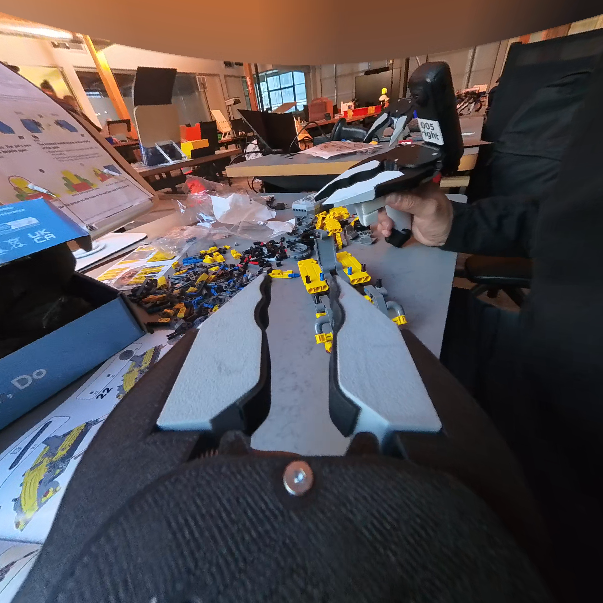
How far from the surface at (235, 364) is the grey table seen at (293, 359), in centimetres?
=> About 16.2 cm.
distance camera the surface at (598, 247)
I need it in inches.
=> About 6.6 in.
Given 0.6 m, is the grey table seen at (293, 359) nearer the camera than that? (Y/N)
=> Y.
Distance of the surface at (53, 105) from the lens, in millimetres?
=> The depth is 497 mm.
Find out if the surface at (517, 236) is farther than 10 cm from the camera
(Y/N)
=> Y.
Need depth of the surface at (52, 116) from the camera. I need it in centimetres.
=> I'd say 48.3 cm.
